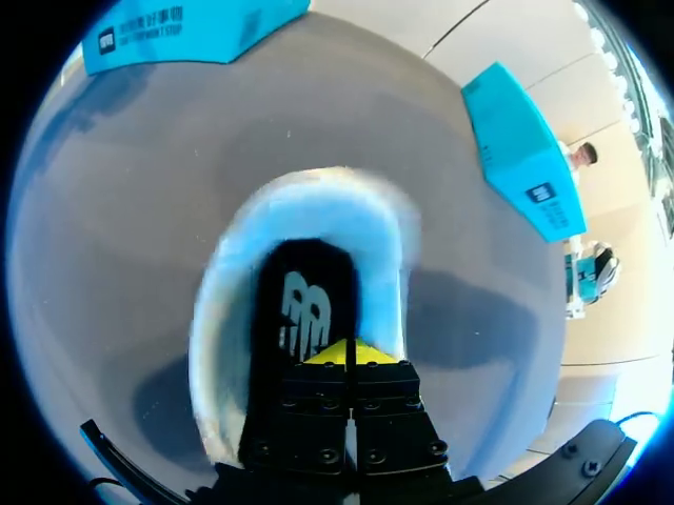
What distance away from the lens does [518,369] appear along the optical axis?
28.5 centimetres

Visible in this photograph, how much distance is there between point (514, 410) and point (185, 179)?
60.8 centimetres

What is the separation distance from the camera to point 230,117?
151 millimetres

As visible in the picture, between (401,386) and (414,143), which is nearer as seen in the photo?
(401,386)

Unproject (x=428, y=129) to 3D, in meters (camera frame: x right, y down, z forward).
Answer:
(0.107, -0.183, 0.263)

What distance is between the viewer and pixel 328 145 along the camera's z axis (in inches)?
7.40

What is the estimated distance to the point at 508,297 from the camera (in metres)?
0.28

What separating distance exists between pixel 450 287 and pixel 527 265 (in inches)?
10.31

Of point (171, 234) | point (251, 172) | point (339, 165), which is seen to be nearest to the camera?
point (171, 234)

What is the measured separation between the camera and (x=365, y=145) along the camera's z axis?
207mm

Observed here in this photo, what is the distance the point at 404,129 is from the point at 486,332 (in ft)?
0.93

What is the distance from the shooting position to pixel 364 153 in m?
0.20

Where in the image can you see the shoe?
(223, 305)

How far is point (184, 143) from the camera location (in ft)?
0.43

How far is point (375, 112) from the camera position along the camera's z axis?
225 millimetres

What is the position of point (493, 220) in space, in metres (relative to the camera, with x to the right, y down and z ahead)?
(0.220, -0.060, 0.292)

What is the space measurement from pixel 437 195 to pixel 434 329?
151mm

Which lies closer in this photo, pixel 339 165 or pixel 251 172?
pixel 251 172
